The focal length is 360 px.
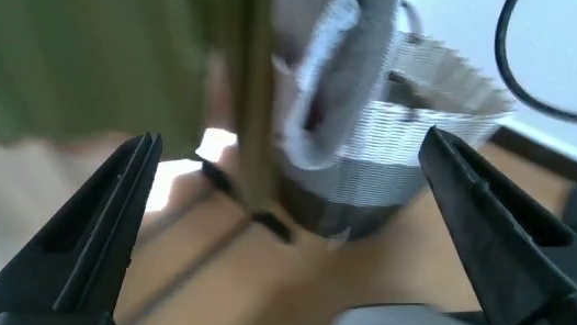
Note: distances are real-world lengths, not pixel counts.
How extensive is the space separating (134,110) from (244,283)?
54.2 cm

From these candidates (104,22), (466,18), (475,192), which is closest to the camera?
(475,192)

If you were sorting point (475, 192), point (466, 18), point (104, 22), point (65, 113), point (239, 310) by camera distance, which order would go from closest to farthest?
point (475, 192)
point (104, 22)
point (65, 113)
point (239, 310)
point (466, 18)

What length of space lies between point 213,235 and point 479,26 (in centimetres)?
103.8

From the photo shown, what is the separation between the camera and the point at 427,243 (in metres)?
1.000

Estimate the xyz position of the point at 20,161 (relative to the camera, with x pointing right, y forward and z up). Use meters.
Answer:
(-0.514, 0.645, 0.001)

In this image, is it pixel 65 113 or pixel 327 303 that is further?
pixel 327 303

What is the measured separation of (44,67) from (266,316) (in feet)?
2.248

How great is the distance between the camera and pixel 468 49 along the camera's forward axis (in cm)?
121.7

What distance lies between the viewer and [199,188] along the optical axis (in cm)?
105.8

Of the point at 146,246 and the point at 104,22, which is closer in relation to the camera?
the point at 104,22

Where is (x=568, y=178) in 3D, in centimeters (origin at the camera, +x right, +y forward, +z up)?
(87.5, 118.8, -5.0)

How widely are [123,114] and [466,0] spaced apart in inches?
43.27

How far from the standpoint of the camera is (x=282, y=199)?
103.7 cm

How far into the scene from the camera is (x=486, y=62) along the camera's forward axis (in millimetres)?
1199

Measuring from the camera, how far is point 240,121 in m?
0.584

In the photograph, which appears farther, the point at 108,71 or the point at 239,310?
the point at 239,310

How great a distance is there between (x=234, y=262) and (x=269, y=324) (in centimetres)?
17.7

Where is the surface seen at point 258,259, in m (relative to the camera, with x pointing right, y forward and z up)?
(-0.083, 0.943, -0.254)

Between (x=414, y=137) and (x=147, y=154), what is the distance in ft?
1.994

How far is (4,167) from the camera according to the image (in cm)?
62.7

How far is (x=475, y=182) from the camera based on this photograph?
149 millimetres

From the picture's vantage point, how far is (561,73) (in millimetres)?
1084
